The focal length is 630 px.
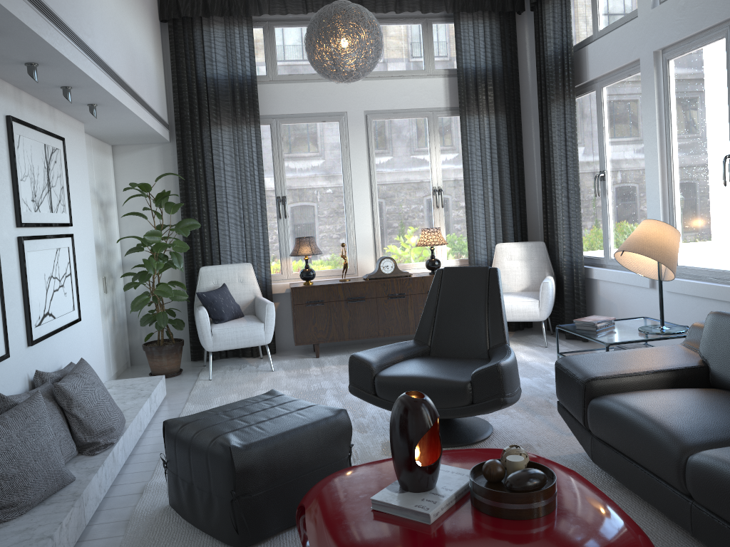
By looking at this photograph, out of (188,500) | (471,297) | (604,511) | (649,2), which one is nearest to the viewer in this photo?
(604,511)

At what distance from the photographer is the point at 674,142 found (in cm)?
405

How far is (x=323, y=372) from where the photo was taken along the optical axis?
4688mm

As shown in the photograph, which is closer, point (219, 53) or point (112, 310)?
point (112, 310)

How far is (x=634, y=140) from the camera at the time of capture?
4.51 meters

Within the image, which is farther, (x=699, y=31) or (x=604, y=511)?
(x=699, y=31)

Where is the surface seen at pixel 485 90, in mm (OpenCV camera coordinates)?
(1086, -1424, 5710)

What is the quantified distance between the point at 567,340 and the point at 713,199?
189cm

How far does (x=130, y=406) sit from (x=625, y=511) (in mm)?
2636

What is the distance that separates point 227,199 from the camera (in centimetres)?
537

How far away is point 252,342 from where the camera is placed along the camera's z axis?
481cm

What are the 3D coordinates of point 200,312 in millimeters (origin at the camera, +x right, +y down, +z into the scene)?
(-1219, 476, 4688)

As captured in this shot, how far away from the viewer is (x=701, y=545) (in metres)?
2.03

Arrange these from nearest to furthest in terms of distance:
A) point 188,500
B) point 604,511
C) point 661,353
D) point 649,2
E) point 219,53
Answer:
1. point 604,511
2. point 188,500
3. point 661,353
4. point 649,2
5. point 219,53

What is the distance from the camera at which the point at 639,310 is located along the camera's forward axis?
4.50 meters

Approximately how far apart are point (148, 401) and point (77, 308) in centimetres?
69

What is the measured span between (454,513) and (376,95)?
4.46m

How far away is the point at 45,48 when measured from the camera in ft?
8.16

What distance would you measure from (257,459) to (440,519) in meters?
0.79

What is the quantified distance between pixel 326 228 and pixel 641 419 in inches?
148

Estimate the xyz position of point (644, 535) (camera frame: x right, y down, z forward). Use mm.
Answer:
(740, 762, 1675)

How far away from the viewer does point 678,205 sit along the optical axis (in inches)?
161
